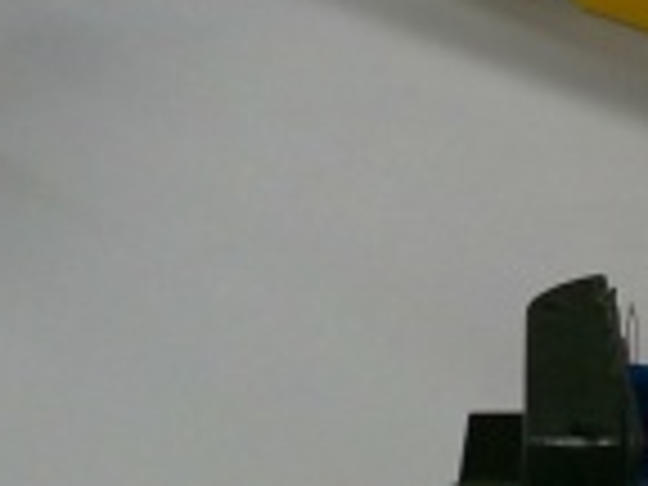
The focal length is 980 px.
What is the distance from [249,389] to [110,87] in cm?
16.3

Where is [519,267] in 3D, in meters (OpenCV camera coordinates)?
(0.055, 0.007, 0.270)

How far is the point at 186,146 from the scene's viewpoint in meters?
0.350

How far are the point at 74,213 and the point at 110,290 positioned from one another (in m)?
0.041

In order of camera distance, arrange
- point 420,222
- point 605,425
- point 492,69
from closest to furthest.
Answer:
1. point 605,425
2. point 420,222
3. point 492,69

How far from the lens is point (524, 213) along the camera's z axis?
0.285 metres

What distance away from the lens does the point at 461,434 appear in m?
0.237

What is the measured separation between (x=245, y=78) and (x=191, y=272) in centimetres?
9.5

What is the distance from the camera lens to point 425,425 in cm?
24.2

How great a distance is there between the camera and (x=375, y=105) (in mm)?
341

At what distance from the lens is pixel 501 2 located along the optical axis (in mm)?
367

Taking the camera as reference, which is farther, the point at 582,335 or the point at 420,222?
the point at 420,222

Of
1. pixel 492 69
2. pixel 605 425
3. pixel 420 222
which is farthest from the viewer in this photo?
pixel 492 69

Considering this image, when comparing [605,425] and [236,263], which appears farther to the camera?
[236,263]

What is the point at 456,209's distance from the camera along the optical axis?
11.57 inches

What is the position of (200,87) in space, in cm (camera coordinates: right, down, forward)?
(-4.1, -5.5, 37.3)

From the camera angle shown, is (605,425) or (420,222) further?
(420,222)

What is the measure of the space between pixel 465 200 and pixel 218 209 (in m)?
0.079

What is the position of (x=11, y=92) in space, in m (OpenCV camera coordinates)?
(-0.111, -0.055, 0.401)

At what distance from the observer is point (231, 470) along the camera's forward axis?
0.250 meters

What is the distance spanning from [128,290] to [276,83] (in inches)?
3.91

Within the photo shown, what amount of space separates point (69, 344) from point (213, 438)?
6.1 cm

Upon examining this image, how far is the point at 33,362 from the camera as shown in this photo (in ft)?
0.970
